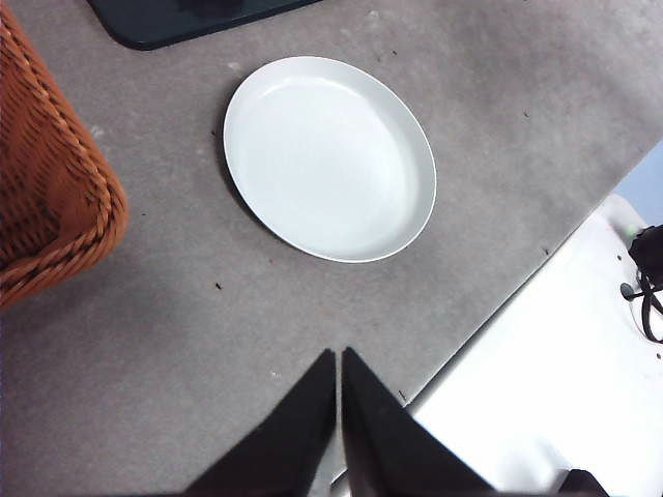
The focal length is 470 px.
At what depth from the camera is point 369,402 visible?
0.092 metres

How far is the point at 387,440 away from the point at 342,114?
373 millimetres

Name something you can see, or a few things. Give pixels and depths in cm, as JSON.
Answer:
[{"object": "plate", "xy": [328, 154], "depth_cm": 40.0}]

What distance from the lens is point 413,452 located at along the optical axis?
75 millimetres

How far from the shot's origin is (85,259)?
24.5 cm

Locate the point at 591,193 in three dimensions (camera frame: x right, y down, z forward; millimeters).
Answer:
(280, -62, 527)

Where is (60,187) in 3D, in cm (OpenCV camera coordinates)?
(-16.2, -3.6, 27.5)

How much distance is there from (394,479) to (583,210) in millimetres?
516

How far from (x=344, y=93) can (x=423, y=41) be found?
0.138m

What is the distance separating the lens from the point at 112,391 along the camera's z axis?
0.932 feet

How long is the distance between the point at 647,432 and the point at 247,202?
42.6 centimetres

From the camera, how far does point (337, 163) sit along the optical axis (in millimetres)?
401

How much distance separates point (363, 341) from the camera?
360 millimetres

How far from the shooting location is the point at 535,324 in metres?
0.432

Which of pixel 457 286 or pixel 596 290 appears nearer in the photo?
pixel 457 286

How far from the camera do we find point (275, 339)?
333mm

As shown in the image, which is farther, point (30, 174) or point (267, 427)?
point (30, 174)

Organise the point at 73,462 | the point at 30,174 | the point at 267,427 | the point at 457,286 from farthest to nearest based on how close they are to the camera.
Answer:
1. the point at 457,286
2. the point at 30,174
3. the point at 73,462
4. the point at 267,427
